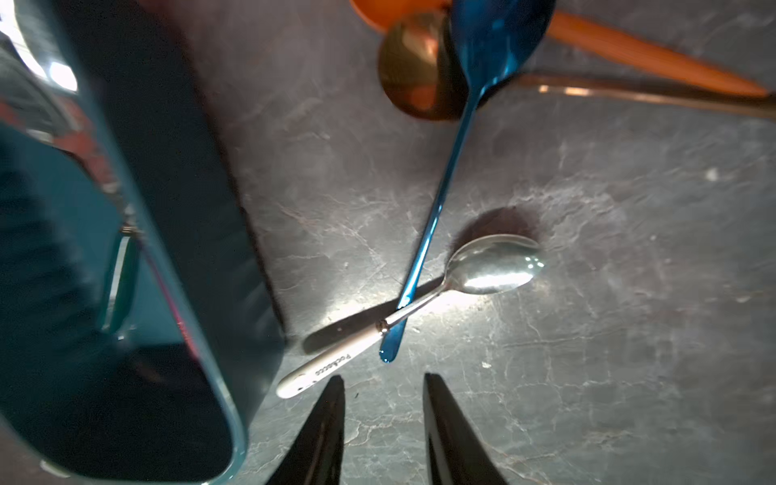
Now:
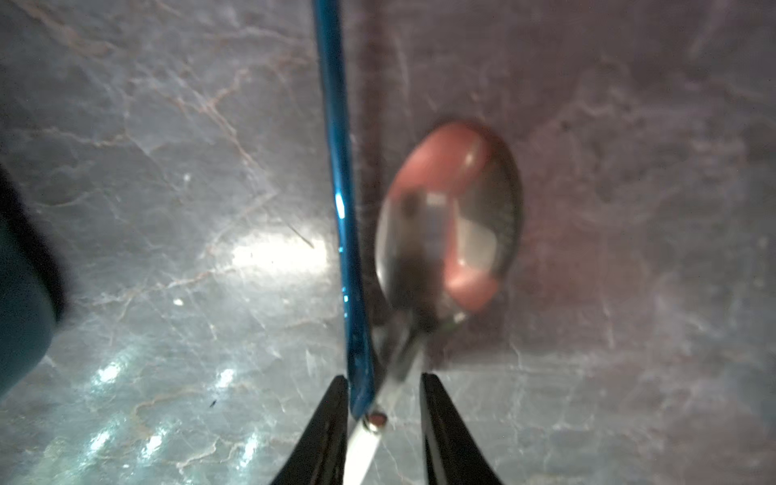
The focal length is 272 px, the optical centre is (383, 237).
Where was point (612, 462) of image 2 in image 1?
[645, 412]
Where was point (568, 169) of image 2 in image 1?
[524, 224]
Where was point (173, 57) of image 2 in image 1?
[341, 218]
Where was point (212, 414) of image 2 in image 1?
[356, 404]
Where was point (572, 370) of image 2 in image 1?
[577, 337]
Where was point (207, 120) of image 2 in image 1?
[354, 239]
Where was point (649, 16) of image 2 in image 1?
[534, 160]
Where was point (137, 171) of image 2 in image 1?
[324, 266]
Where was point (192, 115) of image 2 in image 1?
[348, 238]
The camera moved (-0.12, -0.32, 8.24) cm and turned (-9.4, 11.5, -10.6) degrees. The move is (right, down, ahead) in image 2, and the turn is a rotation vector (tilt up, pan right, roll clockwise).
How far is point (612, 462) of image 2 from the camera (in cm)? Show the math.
Same point in image 1: (645, 412)
Lens distortion: small, but non-square pixels can throw off triangulation
Depth by eye ≈ 12.3 cm
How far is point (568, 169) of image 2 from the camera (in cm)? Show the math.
Same point in image 1: (524, 224)
Lens distortion: small
Without the rotation = (524, 224) rotated by (9.4, -11.5, 10.6) degrees = (466, 201)
Parallax in x = 466 - 568 = -102 px
Pixels from centre = 466 - 383 = 83 px
Depth = (focal length × move right - pixels from centre × move ahead) / parallax = (272 × (-0.12) - 83 × 8.24) / (-102) = (-32.64 - 683.92) / (-102) = -716.56 / (-102) = 7.0 cm
